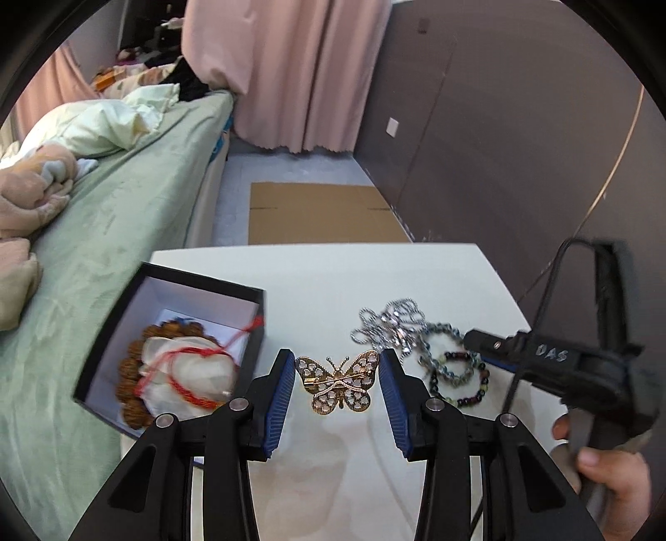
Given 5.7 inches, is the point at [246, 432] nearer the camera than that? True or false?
true
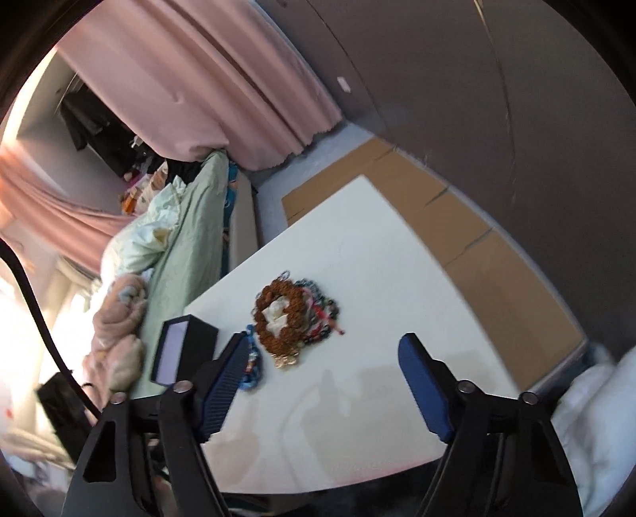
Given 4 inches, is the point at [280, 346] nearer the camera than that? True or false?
false
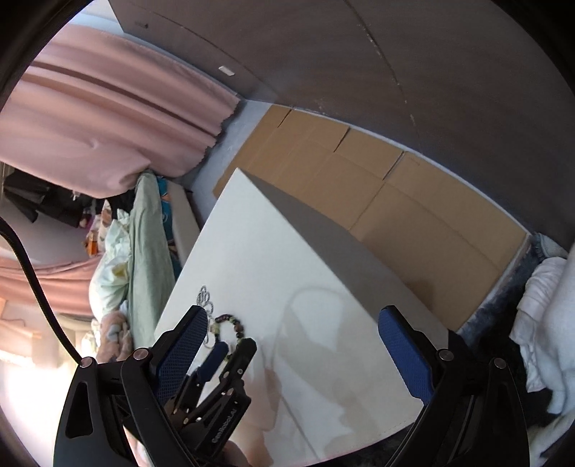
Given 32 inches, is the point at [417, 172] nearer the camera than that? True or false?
true
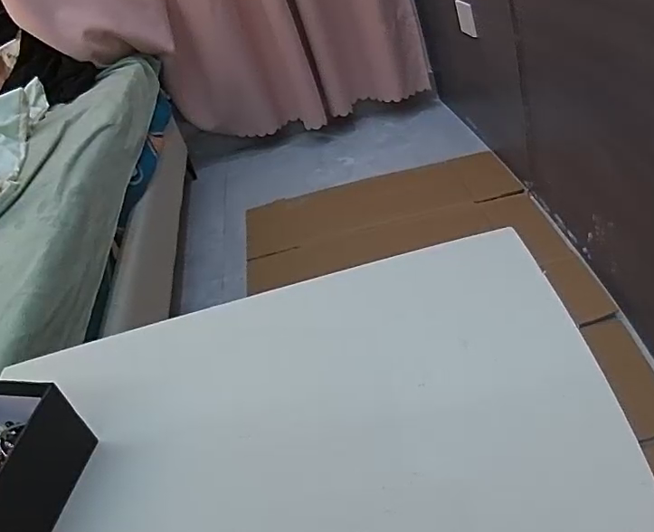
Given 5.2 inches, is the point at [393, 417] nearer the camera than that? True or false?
false
